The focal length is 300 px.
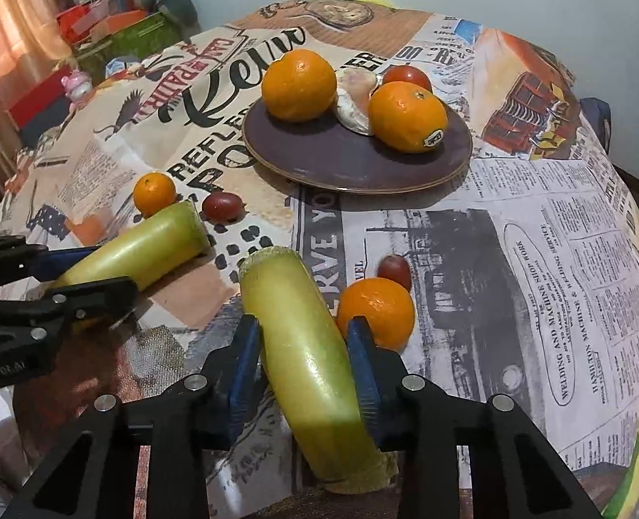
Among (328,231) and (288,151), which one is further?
(288,151)

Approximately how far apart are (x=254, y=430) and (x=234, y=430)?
0.058 m

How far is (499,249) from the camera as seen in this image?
0.180 m

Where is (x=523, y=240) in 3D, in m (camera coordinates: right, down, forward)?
(0.147, -0.013, 0.183)

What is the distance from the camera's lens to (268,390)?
13.3 centimetres

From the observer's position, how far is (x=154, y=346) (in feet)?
0.453

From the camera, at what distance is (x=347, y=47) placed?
37.6 centimetres

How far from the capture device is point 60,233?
0.195 metres

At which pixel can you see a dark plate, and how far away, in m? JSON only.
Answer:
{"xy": [354, 157], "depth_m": 0.226}

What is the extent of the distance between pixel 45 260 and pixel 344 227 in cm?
18.6

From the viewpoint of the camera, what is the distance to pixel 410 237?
18.4 cm

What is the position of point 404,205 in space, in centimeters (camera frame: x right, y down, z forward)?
(5.8, -3.6, 19.8)

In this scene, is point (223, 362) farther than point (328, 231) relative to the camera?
No

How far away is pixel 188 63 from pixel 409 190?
37.0cm

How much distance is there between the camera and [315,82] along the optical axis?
0.212 m

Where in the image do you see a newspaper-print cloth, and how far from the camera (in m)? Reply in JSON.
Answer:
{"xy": [532, 261], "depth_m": 0.173}

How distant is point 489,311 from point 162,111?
0.347 meters

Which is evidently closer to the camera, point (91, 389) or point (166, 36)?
point (91, 389)

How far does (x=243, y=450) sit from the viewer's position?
0.364 feet

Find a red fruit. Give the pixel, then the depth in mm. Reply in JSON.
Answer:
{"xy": [406, 76], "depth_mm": 228}
